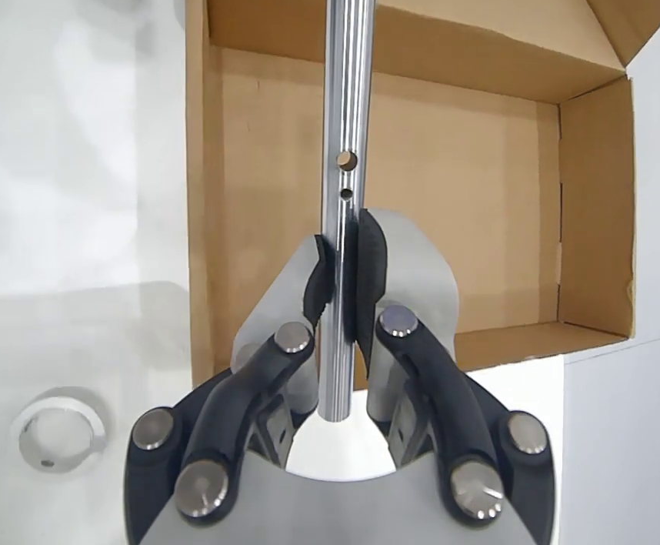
Operator: Which of these is closer to the viewer: the shiny metal tube at [349, 103] or pixel [597, 353]?
Robot: The shiny metal tube at [349, 103].
Operator: Which of these is closer to the viewer: pixel [483, 417] or pixel [219, 316]?
Robot: Pixel [483, 417].
Operator: Which of these is closer to the viewer: pixel [338, 253] or pixel [223, 385]?
Robot: Pixel [223, 385].
Operator: Which of these is closer to the viewer: pixel [89, 264] or pixel [655, 357]?
Robot: Pixel [89, 264].
Operator: If you stretched a string from pixel [223, 385] straight to pixel [597, 353], how long would it be?
Robot: 154.4 centimeters.
